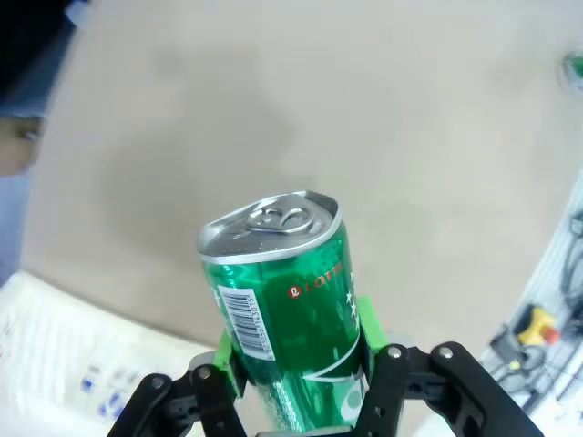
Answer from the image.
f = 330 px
Query: Estimate depth: the raised green can at (291, 309). Measure in meters. No need to be exact. Reply in plain English.
Result: Roughly 0.10 m.
Query: i need the depth for the spot at (289, 260)
Measure in meters. No need to be exact. Reply in plain English.
Result: Roughly 0.09 m.
Query: Which of the spot at (325, 238) and the spot at (367, 15) is at the greater distance from the camera? Reply in plain English.
Result: The spot at (367, 15) lies farther out.
Query: Which object lies further away from the lens, the spot at (332, 36) or the spot at (171, 255)? Reply in plain English.
Result: I'd go with the spot at (171, 255).
Query: Estimate depth: the spot at (496, 105). Measure in meters. No need to be exact. Reply in plain English.
Result: I'd say 0.29 m.
Query: In this photo, does the spot at (262, 66) lie less than 0.19 m from the point the shot was taken from? (Y/N)
Result: N
Query: Give the 3D distance separating the spot at (367, 15) and the raised green can at (291, 309). Measure in meters. No need to be exact. Reply in plain English.
Result: approx 0.26 m
